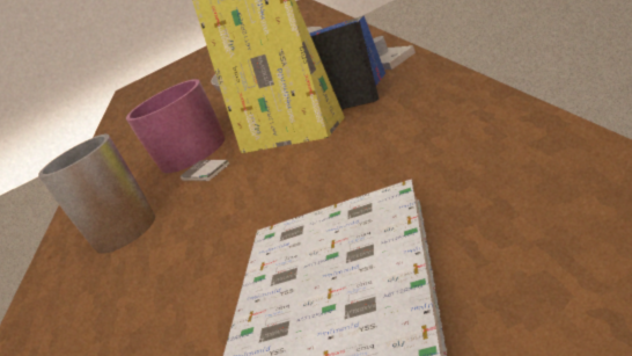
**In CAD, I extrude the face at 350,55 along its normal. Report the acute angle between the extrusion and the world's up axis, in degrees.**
Around 75 deg.

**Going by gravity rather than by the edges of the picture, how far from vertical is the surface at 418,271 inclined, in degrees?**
Around 90 deg.

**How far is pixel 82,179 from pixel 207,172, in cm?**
Around 14 centimeters.

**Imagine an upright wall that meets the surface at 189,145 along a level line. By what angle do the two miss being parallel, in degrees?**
Around 4 deg.

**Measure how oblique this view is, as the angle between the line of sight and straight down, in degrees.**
Around 66 deg.

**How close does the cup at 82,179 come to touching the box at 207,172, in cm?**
Around 6 centimeters.

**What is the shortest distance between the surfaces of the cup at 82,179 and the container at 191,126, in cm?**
Around 8 centimeters.

